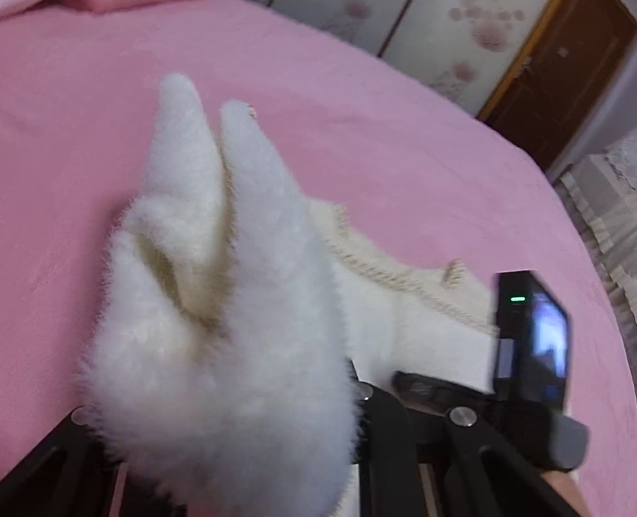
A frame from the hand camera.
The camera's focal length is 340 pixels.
**Question:** How far is the spot at pixel (493, 255) from the spot at pixel (416, 290) in metres? Use a full sentence.
**Answer:** The estimated distance from the spot at pixel (416, 290) to the spot at pixel (493, 255) is 0.252 metres.

**Question:** Straight-line distance, the spot at pixel (360, 203) to the spot at pixel (453, 49) in metres? Use a full sentence.
**Answer:** The distance separating the spot at pixel (360, 203) and the spot at pixel (453, 49) is roughly 2.422 metres.

**Question:** I'd like to know which is nearer the camera: the spot at pixel (493, 255) or the spot at pixel (416, 290). Use a full sentence.
**Answer:** From the camera's viewpoint, the closer of the spot at pixel (493, 255) and the spot at pixel (416, 290) is the spot at pixel (416, 290).

